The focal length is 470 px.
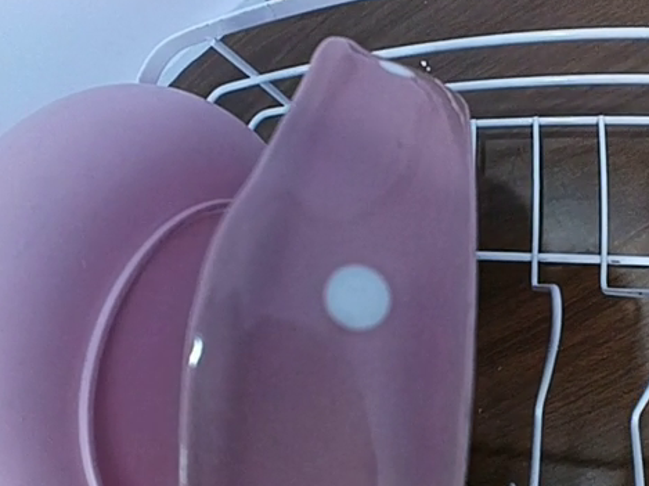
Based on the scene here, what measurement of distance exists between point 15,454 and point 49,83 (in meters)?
0.352

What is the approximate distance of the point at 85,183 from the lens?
0.103 meters

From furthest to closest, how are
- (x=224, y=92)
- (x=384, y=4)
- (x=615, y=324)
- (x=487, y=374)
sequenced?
(x=224, y=92) > (x=384, y=4) > (x=487, y=374) > (x=615, y=324)

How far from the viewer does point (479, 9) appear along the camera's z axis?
233 mm

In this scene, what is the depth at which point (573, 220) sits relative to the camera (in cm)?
19.7

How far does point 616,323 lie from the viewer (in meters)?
0.181

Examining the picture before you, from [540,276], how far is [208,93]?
259 millimetres

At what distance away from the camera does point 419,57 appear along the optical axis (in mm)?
247

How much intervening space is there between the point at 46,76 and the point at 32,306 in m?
0.330

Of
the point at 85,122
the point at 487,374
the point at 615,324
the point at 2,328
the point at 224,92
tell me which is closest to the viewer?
the point at 2,328

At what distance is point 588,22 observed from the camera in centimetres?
20.1

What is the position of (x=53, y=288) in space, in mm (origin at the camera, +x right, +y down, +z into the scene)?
(-62, 10, 95)

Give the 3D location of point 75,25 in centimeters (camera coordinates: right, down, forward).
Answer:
(-19.4, -16.7, 30.2)

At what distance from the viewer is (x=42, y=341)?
0.092 meters

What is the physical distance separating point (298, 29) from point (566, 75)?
0.580 ft

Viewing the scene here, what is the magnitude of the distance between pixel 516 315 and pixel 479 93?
0.377 ft

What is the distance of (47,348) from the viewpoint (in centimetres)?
9.2

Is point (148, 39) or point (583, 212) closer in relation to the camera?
point (583, 212)

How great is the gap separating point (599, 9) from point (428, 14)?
0.099m

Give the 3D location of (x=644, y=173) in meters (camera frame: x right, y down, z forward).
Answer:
(0.148, -0.033, 0.182)

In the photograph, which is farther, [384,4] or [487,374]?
[384,4]

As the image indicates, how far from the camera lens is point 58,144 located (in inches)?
4.03

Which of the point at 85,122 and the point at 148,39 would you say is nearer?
the point at 85,122
